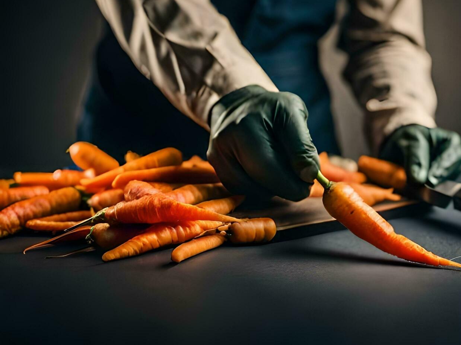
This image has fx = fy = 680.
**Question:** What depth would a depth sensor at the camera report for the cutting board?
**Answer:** 28.0 in

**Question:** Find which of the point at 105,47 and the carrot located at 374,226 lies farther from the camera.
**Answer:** the point at 105,47

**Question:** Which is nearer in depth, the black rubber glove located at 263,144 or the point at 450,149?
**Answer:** the black rubber glove located at 263,144

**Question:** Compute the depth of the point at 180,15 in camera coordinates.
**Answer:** 31.1 in

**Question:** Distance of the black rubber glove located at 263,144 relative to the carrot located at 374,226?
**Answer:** 5.3 in

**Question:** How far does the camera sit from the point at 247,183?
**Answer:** 28.1 in

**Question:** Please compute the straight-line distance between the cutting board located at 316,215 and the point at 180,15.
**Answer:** 11.1 in

